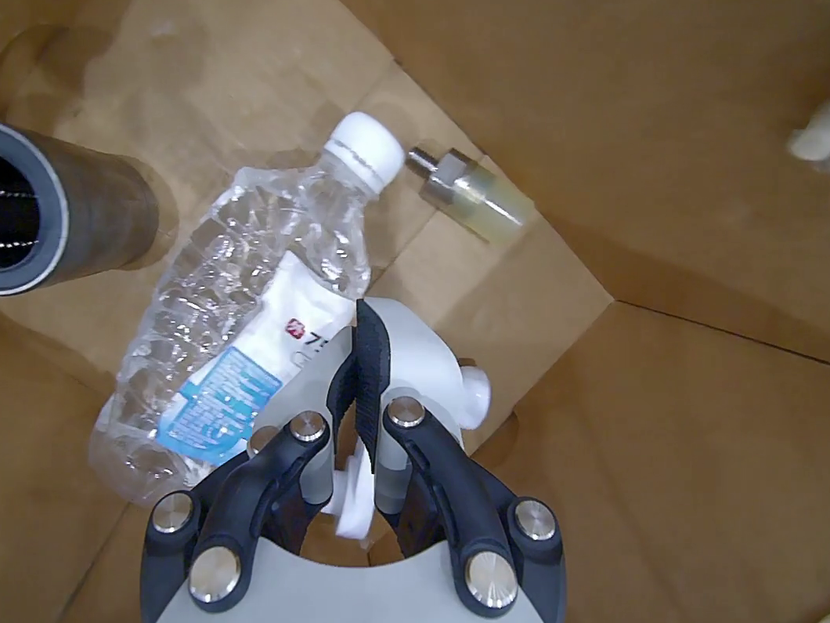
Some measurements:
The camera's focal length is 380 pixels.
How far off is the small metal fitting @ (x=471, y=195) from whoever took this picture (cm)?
16.5

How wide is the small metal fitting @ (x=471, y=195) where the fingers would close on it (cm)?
2.7

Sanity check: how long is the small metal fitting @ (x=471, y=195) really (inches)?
2.5

